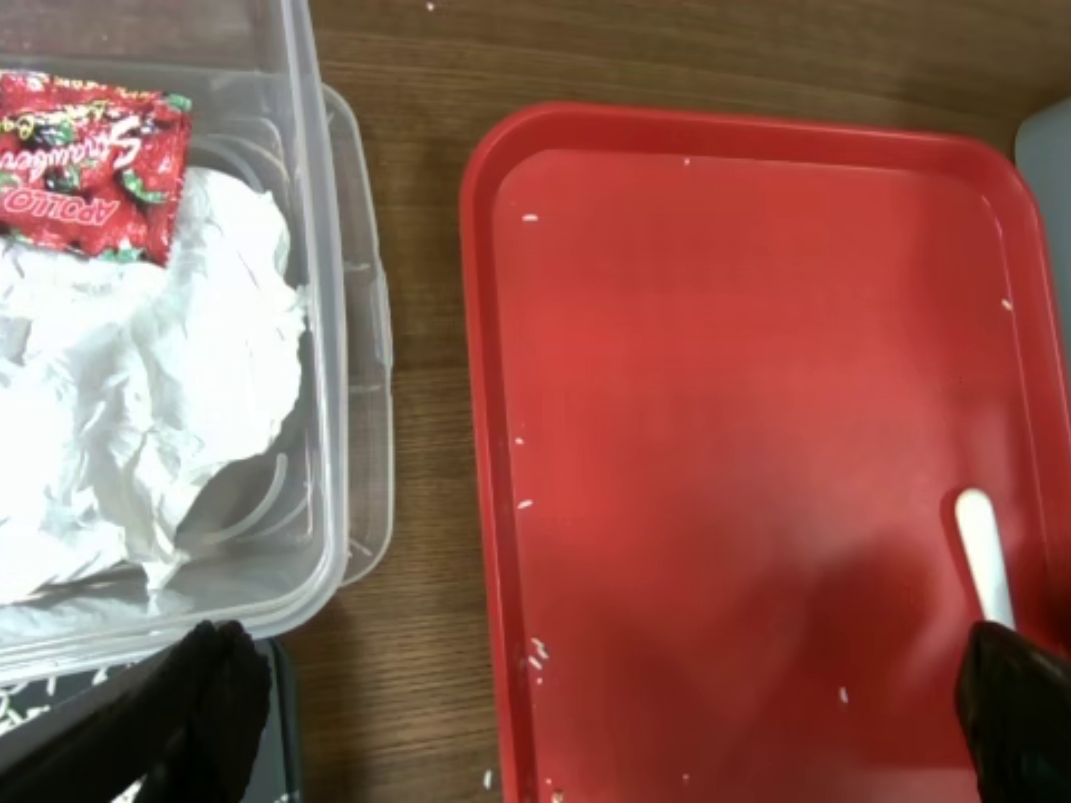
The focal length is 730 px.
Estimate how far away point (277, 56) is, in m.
0.276
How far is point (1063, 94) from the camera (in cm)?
41.4
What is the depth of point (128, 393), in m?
0.211
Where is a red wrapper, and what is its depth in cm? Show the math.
Location: (43, 163)
Opposite edges: (22, 238), (49, 75)
Apparent size = √((49 − 22)² + (238 − 75)²) = 165 px
Real size ≈ 5.2 cm
Depth = focal length × real size ÷ apparent size = 730 × 5.2 ÷ 165 = 23.0 cm
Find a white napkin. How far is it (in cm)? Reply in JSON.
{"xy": [143, 402], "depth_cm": 21.4}
